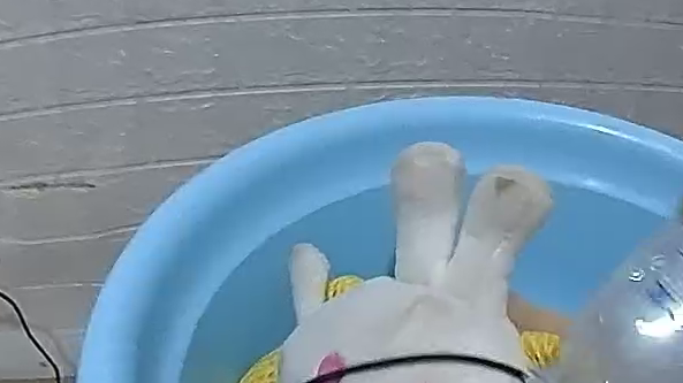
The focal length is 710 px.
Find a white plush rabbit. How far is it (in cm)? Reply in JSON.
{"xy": [444, 297], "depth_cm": 19.5}
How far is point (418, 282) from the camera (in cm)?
20.3
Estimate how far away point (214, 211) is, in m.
0.221
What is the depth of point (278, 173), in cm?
24.1
